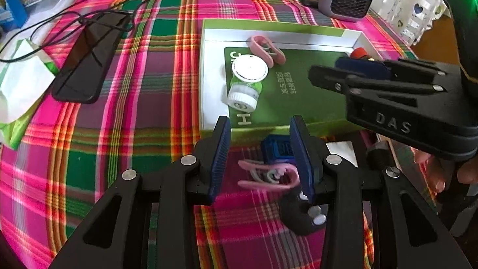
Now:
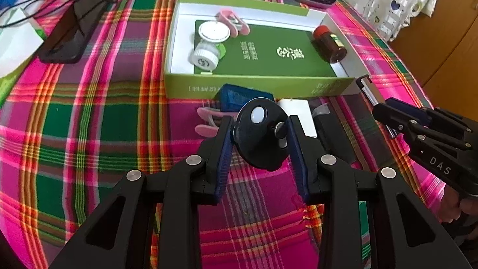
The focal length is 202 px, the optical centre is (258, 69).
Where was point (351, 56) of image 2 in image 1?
hidden
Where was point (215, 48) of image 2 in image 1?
[253, 89]
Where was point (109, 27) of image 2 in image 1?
[127, 58]
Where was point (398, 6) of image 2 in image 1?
[421, 9]
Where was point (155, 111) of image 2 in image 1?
hidden
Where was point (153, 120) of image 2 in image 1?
hidden
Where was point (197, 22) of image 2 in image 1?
[226, 50]
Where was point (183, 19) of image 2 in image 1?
[210, 49]
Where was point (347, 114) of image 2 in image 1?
hidden
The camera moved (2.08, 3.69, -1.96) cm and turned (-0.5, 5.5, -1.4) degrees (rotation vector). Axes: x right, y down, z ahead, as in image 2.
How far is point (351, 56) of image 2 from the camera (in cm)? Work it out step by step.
Match in image 1: hidden, so can't triangulate
Estimated depth: about 26.7 cm
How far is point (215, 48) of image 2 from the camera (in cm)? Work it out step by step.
Match in image 1: (253, 89)
Lens distortion: small
Corrected for the turn = (253, 89) rotated by (0.5, -5.5, 1.4) degrees = (233, 87)
Parallax in y = 87 - 48 = 39 px
Pixels from centre = 87 - 69 = 18 px
Depth = (focal length * move down - pixels from centre * move ahead) / parallax = (202 * 3.69 - 18 * (-1.96)) / 39 = (745.38 - (-35.28)) / 39 = 780.66 / 39 = 20.0 cm
